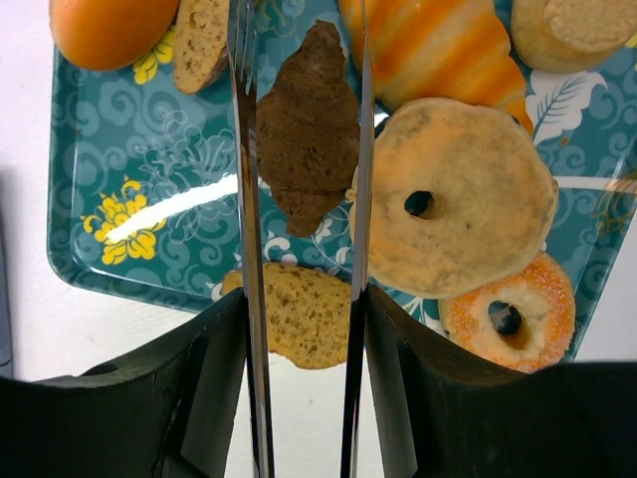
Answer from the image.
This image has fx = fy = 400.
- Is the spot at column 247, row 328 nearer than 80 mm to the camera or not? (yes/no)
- no
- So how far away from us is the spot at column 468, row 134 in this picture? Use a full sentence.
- The distance from the camera to the spot at column 468, row 134 comes out to 197 mm.
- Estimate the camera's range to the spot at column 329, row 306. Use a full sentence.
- The spot at column 329, row 306 lies at roughly 257 mm from the camera.
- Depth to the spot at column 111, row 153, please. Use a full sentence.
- The spot at column 111, row 153 has a depth from the camera of 262 mm.
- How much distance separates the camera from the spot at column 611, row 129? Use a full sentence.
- The photo places the spot at column 611, row 129 at a depth of 248 mm.
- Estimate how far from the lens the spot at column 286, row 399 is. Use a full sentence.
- From the look of it, the spot at column 286, row 399 is 305 mm from the camera.
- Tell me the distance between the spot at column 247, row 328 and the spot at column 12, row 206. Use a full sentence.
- The real-world distance between the spot at column 247, row 328 and the spot at column 12, row 206 is approximately 244 mm.
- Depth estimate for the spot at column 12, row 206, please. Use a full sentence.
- The spot at column 12, row 206 has a depth from the camera of 274 mm.
